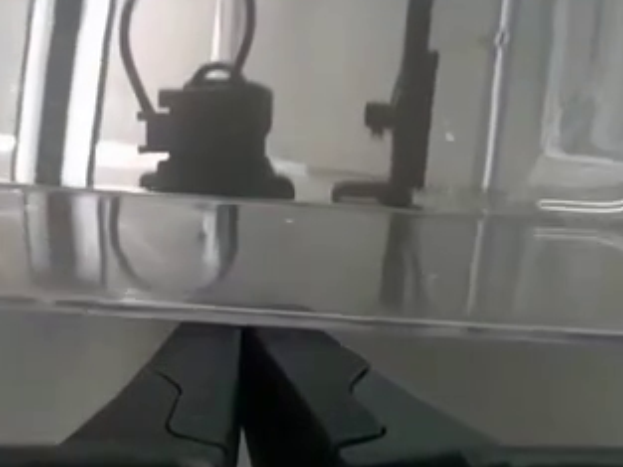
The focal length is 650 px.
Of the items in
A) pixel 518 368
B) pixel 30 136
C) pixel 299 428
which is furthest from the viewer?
pixel 518 368

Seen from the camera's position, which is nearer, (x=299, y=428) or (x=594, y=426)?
(x=299, y=428)

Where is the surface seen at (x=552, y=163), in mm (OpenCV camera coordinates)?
(63, -19, 188)

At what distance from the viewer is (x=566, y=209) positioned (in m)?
0.191

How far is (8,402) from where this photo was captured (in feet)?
0.557

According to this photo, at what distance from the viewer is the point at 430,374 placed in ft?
0.591

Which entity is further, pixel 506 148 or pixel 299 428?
pixel 506 148

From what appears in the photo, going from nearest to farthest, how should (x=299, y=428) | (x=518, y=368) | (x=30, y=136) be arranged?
1. (x=299, y=428)
2. (x=30, y=136)
3. (x=518, y=368)

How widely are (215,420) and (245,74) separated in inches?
4.77

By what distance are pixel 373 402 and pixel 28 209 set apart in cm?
13.3

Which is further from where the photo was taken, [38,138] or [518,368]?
[518,368]

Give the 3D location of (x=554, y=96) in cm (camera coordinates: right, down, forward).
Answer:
(6.3, -3.7, 18.4)

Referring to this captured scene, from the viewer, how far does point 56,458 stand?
33 millimetres

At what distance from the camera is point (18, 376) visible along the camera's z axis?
6.75 inches

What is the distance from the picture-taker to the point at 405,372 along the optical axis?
178mm

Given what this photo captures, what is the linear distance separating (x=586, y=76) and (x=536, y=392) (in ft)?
0.279

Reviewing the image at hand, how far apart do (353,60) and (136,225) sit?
0.072 m

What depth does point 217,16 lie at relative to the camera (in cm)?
16.3

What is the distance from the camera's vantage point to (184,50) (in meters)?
0.163

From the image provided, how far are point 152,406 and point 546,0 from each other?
15.8 cm

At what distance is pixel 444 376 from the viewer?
0.595 feet

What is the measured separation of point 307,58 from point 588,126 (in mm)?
78

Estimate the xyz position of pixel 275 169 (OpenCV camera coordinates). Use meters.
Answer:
(-0.010, -0.017, 0.173)
